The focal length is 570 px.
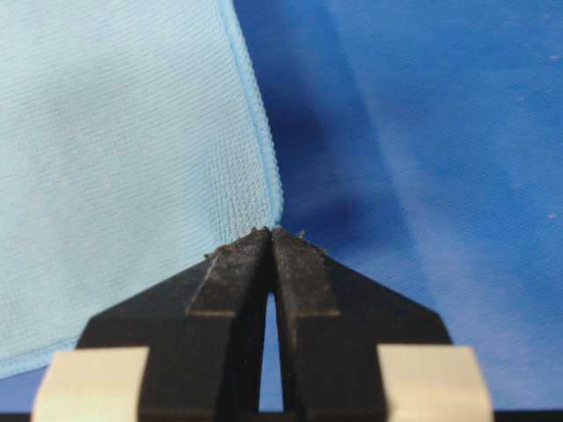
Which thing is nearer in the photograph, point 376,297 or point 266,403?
point 376,297

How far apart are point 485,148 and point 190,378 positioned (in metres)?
0.167

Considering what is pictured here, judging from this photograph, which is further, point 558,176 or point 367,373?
point 558,176

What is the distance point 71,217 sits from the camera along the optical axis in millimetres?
186

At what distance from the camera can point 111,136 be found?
0.187 meters

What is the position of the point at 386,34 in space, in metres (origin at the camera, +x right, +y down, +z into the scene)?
(0.040, -0.068, 0.209)

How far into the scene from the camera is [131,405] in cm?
7.7

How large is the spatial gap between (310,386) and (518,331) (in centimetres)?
15.5

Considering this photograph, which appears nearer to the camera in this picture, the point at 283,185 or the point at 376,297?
the point at 376,297

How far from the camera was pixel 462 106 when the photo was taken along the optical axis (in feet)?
0.691

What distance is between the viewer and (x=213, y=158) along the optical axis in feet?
0.590

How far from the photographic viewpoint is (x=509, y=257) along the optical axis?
0.686 feet

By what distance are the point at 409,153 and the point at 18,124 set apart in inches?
5.28

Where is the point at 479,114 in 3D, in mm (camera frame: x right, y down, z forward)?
(75, -39, 211)

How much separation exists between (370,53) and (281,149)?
0.159 ft

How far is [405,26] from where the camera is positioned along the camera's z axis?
210 millimetres

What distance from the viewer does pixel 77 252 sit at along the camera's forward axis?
0.185m

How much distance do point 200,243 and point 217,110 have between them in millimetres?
42

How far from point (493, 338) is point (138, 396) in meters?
0.161

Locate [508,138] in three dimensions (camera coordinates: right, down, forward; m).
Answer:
(0.086, -0.030, 0.212)

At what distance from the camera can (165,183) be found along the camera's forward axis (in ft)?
0.608
